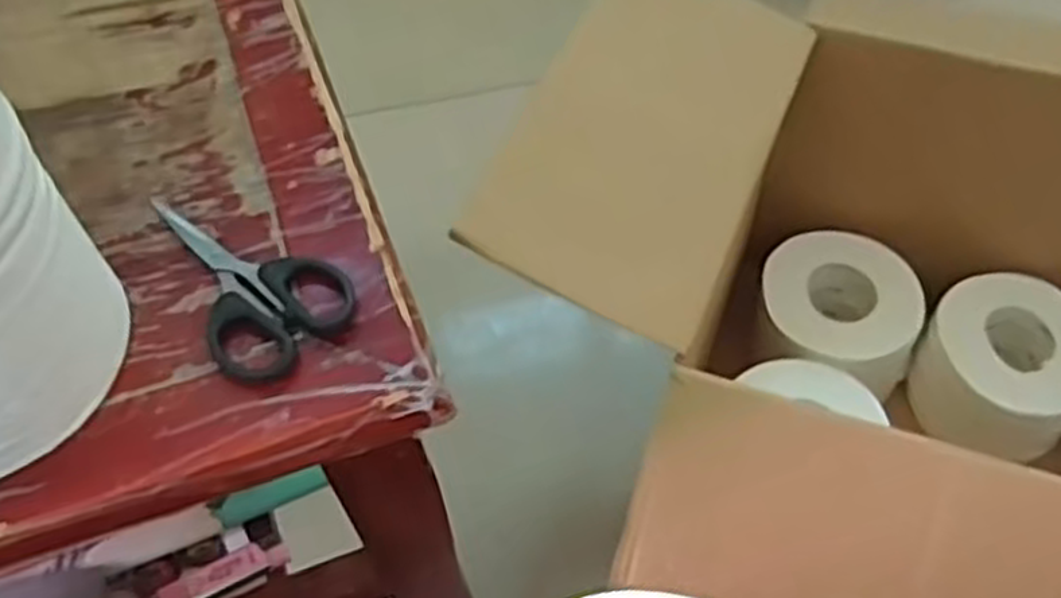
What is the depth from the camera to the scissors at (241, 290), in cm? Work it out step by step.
Edges: (153, 208), (353, 284)
True size across the view ~ 10.0 cm
Size in the image = sqrt((353 - 153)**2 + (284 - 208)**2) = 214 px
Focal length ~ 970 px
Distance = focal length * true size / size in the image = 970 * 10.0 / 214 = 45.3 cm
